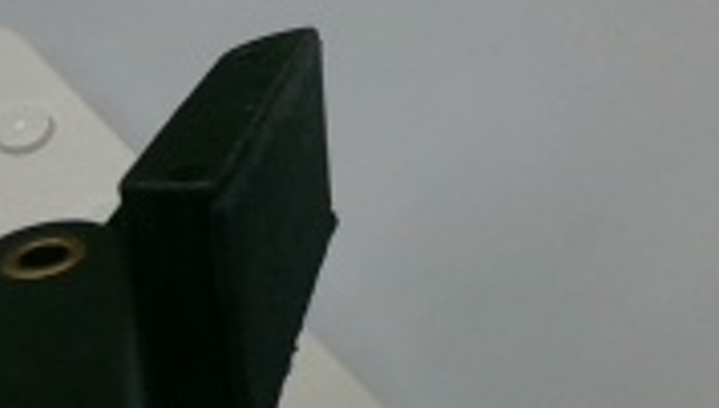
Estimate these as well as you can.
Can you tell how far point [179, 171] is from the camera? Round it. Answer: 8 cm
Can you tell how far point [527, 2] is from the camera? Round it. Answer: 31 cm
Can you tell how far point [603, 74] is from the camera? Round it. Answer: 29 cm
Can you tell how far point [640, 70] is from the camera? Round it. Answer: 29 cm
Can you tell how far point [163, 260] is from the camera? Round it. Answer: 8 cm
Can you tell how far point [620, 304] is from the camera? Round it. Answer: 24 cm
